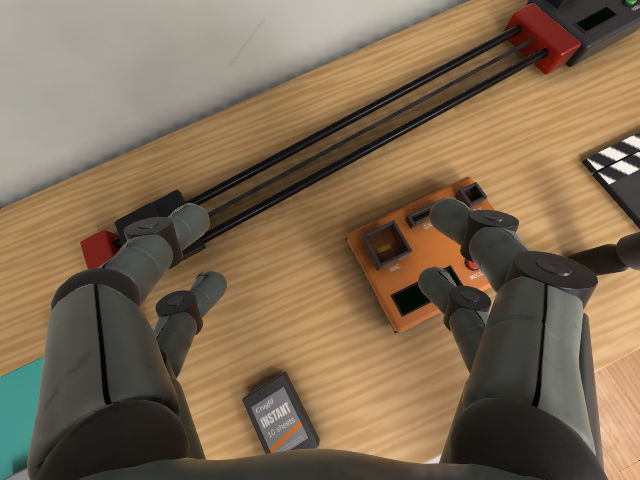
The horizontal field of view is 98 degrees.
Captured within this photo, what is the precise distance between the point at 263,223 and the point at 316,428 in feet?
0.930

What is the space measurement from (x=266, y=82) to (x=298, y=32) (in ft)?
0.316

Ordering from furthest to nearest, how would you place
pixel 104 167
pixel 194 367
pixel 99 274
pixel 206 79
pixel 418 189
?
pixel 104 167 > pixel 206 79 > pixel 418 189 > pixel 194 367 > pixel 99 274

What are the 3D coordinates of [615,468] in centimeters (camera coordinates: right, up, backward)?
(105.4, -81.5, -98.8)

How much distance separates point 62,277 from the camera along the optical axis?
16.77 inches

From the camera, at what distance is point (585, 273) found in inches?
2.70

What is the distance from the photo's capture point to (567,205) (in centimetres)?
39.5

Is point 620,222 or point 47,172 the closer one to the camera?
point 620,222

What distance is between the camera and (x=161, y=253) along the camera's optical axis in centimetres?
9.5

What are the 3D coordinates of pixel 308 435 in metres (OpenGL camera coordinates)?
(-0.014, -0.230, -0.327)

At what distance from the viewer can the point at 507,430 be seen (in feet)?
0.124

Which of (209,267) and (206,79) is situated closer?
(209,267)

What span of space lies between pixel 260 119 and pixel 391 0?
11.68 inches

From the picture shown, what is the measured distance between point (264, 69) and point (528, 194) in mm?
465

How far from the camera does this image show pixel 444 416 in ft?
1.104

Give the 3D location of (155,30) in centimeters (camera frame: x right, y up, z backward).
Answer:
(-21.4, 27.2, -36.0)

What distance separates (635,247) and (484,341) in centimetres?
36.5

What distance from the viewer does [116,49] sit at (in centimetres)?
35.9

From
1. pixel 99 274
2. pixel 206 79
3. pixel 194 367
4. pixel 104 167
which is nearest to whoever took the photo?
pixel 99 274

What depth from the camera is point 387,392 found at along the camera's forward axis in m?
0.348

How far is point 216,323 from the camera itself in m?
0.389

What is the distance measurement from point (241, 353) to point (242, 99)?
435 millimetres
